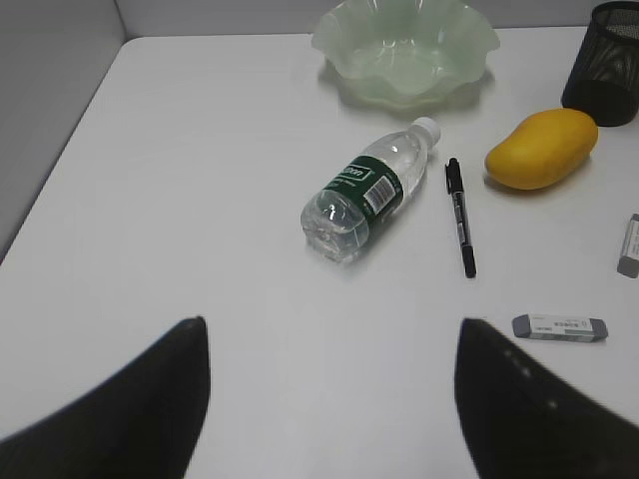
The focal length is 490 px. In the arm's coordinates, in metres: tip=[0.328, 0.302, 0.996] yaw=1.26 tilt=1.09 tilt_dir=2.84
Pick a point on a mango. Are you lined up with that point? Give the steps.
Mango: at (539, 148)
Spot straight below the gripper: below the image
Error right in the image ≈ 0.190 m
Error up in the image ≈ 0.289 m
Image right, in the arm's axes = (cos(yaw), sin(yaw)) = (cos(1.26), sin(1.26)) = (0.306, 0.952)
Image up, in the arm's axes = (-sin(yaw), cos(yaw)) = (-0.952, 0.306)
Move = error right × image right + error up × image up = 0.190 × (0.306, 0.952) + 0.289 × (-0.952, 0.306) = (-0.217, 0.269) m
Target = tip + move = (0.328, 0.302) + (-0.217, 0.269) = (0.111, 0.571) m
Length of the move = √((-0.217)² + 0.269²) = 0.346 m
Lined up (within 0.02 m)? 0.346 ≥ 0.02, so no
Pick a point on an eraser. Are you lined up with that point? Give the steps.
Eraser: at (560, 326)
Spot straight below the gripper: below the image
Error right in the image ≈ 0.174 m
Error up in the image ≈ 0.133 m
Image right, in the arm's axes = (cos(yaw), sin(yaw)) = (cos(1.26), sin(1.26)) = (0.306, 0.952)
Image up, in the arm's axes = (-sin(yaw), cos(yaw)) = (-0.952, 0.306)
Move = error right × image right + error up × image up = 0.174 × (0.306, 0.952) + 0.133 × (-0.952, 0.306) = (-0.073, 0.206) m
Target = tip + move = (0.328, 0.302) + (-0.073, 0.206) = (0.255, 0.508) m
Length of the move = √((-0.073)² + 0.206²) = 0.219 m
Lined up (within 0.02 m)? 0.219 ≥ 0.02, so no
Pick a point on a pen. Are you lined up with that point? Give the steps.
Pen: at (459, 218)
Spot straight below the gripper: below the image
Error right in the image ≈ 0.119 m
Error up in the image ≈ 0.243 m
Image right, in the arm's axes = (cos(yaw), sin(yaw)) = (cos(1.26), sin(1.26)) = (0.306, 0.952)
Image up, in the arm's axes = (-sin(yaw), cos(yaw)) = (-0.952, 0.306)
Move = error right × image right + error up × image up = 0.119 × (0.306, 0.952) + 0.243 × (-0.952, 0.306) = (-0.195, 0.188) m
Target = tip + move = (0.328, 0.302) + (-0.195, 0.188) = (0.133, 0.490) m
Length of the move = √((-0.195)² + 0.188²) = 0.271 m
Lined up (within 0.02 m)? 0.271 ≥ 0.02, so no
